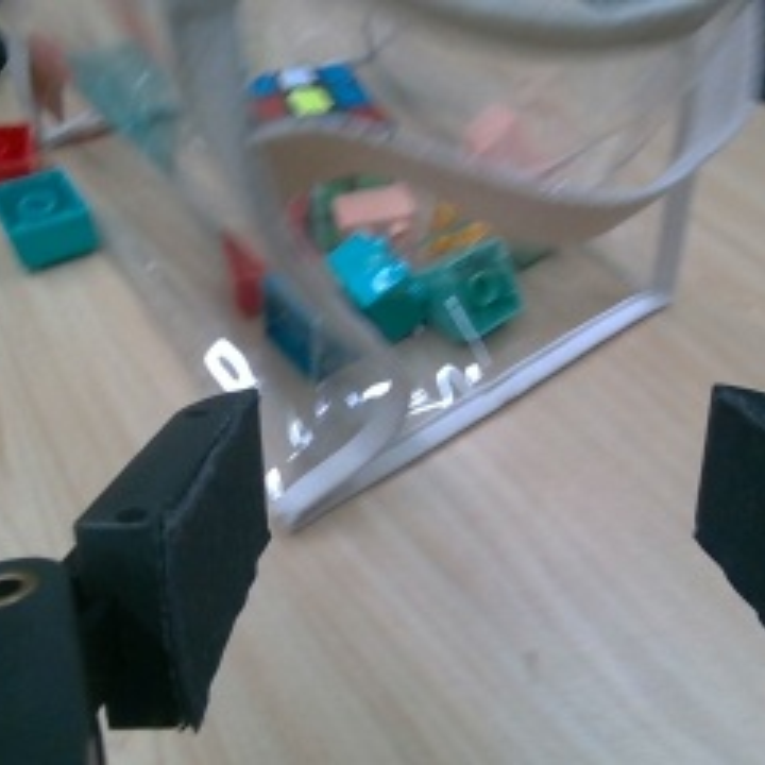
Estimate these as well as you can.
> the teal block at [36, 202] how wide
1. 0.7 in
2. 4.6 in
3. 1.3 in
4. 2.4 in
3.
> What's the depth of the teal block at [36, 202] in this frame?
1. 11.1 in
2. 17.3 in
1.
